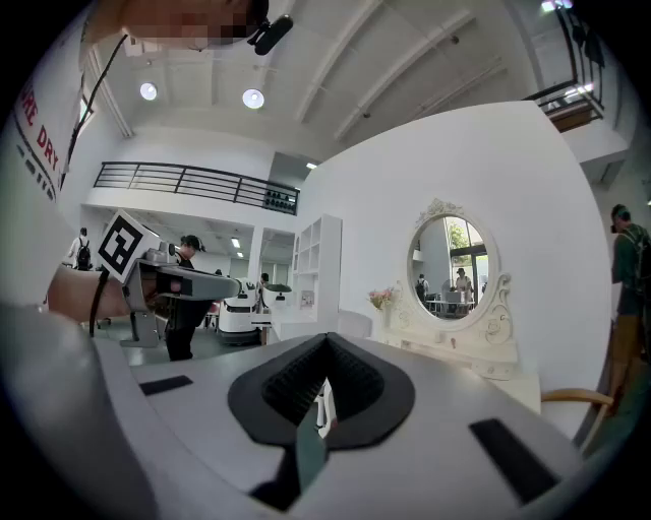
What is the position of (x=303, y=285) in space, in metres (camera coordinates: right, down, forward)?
(-0.325, 0.389, 2.112)

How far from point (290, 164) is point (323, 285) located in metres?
4.763

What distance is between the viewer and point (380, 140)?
130.3 cm

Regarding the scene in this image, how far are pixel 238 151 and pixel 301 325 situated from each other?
5031 mm

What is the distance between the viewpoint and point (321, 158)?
185.14 inches

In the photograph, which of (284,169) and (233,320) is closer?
(233,320)

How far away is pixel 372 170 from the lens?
137.6 centimetres

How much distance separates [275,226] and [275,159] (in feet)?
8.658

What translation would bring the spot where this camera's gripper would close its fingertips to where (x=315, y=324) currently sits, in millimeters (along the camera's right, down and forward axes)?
(-103, 610, 1350)

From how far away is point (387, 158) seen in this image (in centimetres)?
121.0

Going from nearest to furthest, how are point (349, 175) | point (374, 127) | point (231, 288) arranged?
1. point (231, 288)
2. point (349, 175)
3. point (374, 127)

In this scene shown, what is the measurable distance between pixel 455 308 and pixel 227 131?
623.0 cm

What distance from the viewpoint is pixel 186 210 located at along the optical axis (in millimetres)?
2711

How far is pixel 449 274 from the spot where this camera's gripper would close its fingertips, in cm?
90.4

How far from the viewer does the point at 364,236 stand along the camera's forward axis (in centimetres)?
136.6

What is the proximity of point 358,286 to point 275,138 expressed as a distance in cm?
529.7

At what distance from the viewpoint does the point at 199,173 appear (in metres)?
3.009

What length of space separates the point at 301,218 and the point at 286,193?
1.326m

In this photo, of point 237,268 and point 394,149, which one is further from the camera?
point 237,268

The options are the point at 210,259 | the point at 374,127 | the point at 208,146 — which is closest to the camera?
the point at 208,146

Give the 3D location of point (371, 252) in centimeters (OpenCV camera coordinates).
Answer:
(37.5, -4.9, 125.2)

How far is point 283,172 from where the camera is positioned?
175.71 inches

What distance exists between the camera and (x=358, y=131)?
4.270m

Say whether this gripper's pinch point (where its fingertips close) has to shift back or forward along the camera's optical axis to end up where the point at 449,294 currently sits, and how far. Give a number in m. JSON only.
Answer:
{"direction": "forward", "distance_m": 0.582}

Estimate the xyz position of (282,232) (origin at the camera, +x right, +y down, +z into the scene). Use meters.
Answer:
(-1.120, -0.658, 3.744)

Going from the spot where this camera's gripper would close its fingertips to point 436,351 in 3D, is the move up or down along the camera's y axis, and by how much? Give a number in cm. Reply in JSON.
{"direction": "down", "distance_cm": 39.5}
